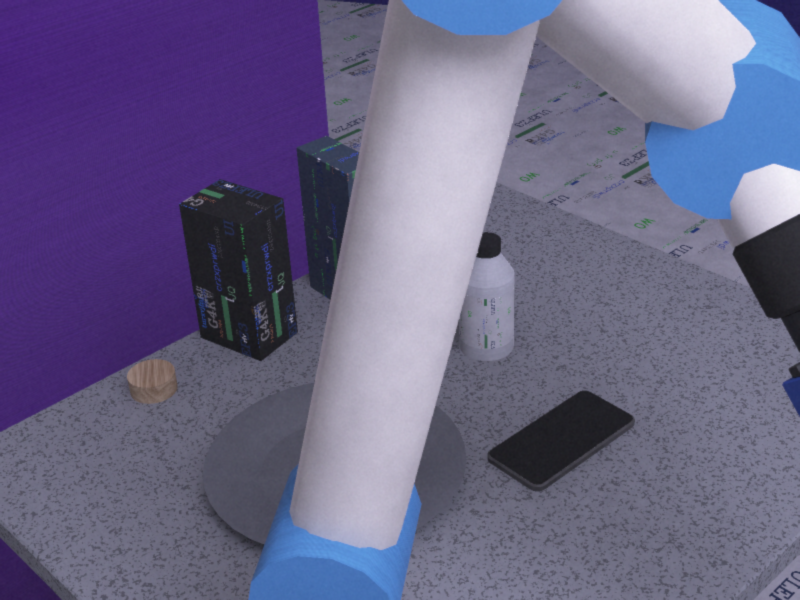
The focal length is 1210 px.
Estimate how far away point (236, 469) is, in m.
1.111
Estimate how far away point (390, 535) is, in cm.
71.3
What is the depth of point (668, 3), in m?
0.559
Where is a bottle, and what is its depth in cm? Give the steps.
Pixel: (488, 304)
Edge pixels: (486, 232), (486, 360)
Apparent size = 360 - 232 = 128 px
Physical size ≈ 13.6 cm
Distance from the camera = focal length · physical size / apparent size = 1210 · 13.6 / 128 = 128.6 cm
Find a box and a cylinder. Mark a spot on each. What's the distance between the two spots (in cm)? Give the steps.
Box: at (240, 268), depth ≈ 121.3 cm
Cylinder: at (152, 381), depth ≈ 121.4 cm
Offset across the image ≈ 14.4 cm
Depth offset = 121.4 - 121.3 = 0.1 cm
Total distance = √(offset across the image² + depth offset²) = √(14.4² + 0.1²) = 14.4 cm
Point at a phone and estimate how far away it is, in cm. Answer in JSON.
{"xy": [560, 440], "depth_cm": 112.9}
